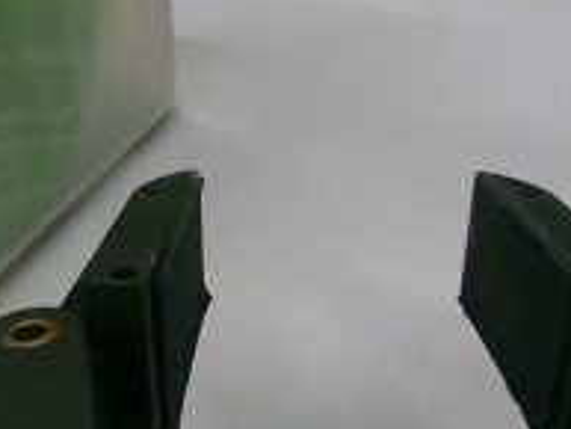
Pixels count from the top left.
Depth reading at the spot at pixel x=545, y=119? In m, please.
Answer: 0.221
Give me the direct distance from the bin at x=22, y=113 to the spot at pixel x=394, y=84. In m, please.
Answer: 0.138
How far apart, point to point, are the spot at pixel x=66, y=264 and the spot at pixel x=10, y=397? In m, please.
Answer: 0.122
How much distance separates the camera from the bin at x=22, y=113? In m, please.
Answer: 0.156
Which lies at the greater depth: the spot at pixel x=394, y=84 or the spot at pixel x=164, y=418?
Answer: spot at pixel x=394, y=84
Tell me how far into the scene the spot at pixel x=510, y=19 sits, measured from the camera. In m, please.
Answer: 0.277
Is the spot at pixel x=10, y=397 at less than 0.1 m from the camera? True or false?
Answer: True.
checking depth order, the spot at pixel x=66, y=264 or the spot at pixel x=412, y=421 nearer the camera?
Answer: spot at pixel x=412, y=421
